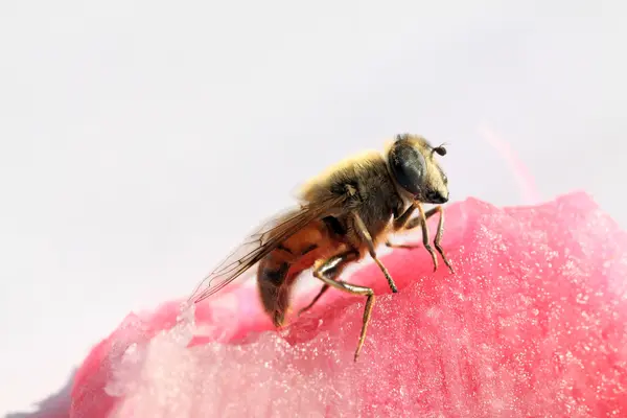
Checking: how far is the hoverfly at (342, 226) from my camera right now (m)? Roughly 0.054 meters from the viewpoint.
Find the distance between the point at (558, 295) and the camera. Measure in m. 0.055 meters or so.
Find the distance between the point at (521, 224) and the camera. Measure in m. 0.058 meters.
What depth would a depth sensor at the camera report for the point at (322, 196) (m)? It's 0.054 meters away.
